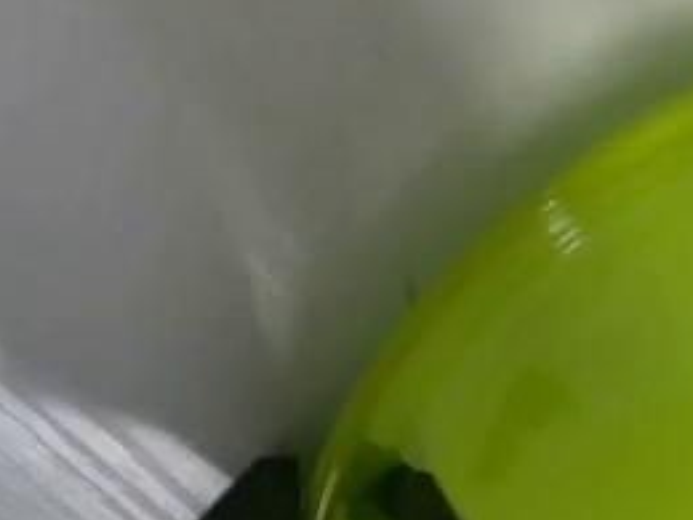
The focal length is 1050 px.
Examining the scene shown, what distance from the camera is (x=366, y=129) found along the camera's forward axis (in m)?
0.122

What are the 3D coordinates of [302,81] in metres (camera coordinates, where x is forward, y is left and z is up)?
(0.117, 0.005, 0.019)

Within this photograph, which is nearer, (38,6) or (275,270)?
(38,6)

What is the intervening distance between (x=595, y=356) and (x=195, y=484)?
5.8 centimetres

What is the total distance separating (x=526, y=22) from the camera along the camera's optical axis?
0.395 ft

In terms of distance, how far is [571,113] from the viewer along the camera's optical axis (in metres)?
0.127

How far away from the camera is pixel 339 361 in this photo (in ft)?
0.454

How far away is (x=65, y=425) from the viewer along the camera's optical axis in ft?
0.437

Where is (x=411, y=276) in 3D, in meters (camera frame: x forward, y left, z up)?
(0.134, -0.008, -0.002)

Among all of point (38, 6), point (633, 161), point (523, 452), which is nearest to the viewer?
point (38, 6)

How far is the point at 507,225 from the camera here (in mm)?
131

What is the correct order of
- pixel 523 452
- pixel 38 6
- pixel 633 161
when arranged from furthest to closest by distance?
pixel 523 452
pixel 633 161
pixel 38 6

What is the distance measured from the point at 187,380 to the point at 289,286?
1.8 cm

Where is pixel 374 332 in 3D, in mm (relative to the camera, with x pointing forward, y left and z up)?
(137, -4, -10)

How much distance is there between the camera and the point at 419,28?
11.7 cm

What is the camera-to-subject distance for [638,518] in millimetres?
166

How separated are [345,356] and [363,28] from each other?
0.044 m

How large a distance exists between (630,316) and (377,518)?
45 millimetres

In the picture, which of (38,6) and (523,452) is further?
(523,452)

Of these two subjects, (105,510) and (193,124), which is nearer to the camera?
(193,124)

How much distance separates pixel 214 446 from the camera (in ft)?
0.461

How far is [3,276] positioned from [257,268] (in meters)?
0.029
